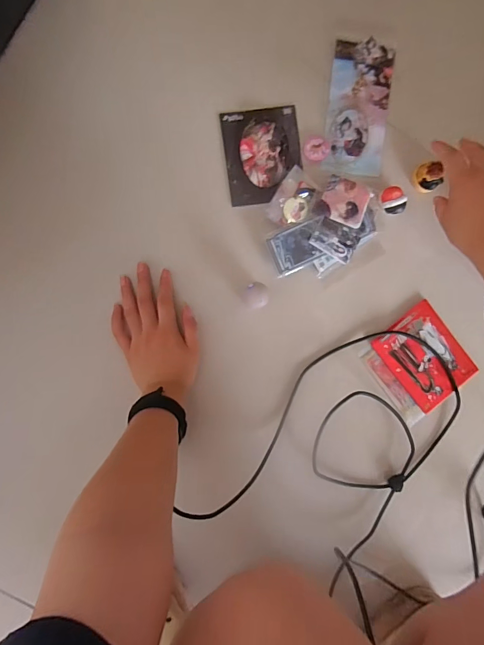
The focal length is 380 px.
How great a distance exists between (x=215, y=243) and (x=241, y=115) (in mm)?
166

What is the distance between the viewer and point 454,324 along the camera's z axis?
52.3 cm

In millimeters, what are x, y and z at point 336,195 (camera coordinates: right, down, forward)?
(119, -160, 485)

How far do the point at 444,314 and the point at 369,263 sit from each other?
0.414ft

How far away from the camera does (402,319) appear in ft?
1.70

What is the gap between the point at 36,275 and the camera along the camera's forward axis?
716mm

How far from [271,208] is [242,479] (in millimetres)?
350

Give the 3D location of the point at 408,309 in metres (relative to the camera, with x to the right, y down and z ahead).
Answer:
(0.224, -0.018, 0.518)

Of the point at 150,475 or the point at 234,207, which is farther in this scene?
the point at 234,207

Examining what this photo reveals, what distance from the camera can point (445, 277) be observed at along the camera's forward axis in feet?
1.70

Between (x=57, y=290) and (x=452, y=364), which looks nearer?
(x=452, y=364)

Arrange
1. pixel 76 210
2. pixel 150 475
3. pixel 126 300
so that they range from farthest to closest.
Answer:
pixel 76 210 → pixel 126 300 → pixel 150 475

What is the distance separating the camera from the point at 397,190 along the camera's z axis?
49.2cm

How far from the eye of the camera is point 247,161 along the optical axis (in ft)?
1.61

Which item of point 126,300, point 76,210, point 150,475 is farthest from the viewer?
point 76,210

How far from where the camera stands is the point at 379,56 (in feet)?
1.63

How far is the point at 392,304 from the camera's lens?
0.52m

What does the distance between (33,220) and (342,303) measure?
0.54 metres

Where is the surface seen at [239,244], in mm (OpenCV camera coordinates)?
(-3, -103, 504)

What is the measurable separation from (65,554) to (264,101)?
0.52 meters

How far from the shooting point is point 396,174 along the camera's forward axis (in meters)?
0.51

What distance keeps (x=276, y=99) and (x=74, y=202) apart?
0.42 m

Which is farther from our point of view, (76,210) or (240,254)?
(76,210)
